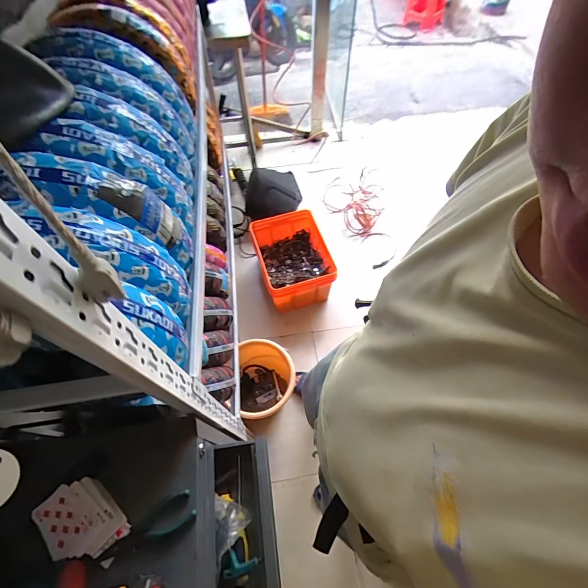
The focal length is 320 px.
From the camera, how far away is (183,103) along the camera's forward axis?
0.785 metres

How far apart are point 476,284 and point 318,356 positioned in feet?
4.295

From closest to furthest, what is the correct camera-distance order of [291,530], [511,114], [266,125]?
[511,114], [291,530], [266,125]

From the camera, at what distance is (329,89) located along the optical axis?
2.232 metres

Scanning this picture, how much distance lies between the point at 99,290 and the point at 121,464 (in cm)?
42.2

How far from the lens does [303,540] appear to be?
3.776 feet

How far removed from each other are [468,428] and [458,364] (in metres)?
0.038

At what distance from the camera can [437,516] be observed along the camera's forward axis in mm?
183

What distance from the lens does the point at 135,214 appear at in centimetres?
50.0

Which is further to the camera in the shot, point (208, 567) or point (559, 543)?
point (208, 567)

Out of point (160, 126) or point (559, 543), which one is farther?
point (160, 126)

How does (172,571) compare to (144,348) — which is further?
(172,571)

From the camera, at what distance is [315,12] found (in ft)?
6.456

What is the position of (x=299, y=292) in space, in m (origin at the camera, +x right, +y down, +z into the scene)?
(0.025, -0.008, 1.400)

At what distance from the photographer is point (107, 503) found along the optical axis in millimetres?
505

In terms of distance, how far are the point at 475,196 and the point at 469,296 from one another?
0.092 metres

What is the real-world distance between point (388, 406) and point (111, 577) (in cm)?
49.4

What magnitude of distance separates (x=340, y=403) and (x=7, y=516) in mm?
549

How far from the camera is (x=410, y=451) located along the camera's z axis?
0.722 ft

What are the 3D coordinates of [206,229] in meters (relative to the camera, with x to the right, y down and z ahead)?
(-0.312, -0.232, 1.153)

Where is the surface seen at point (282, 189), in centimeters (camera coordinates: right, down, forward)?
(-6.4, -58.2, 179.3)

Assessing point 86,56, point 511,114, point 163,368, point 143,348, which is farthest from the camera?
point 86,56

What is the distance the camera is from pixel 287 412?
4.273 feet
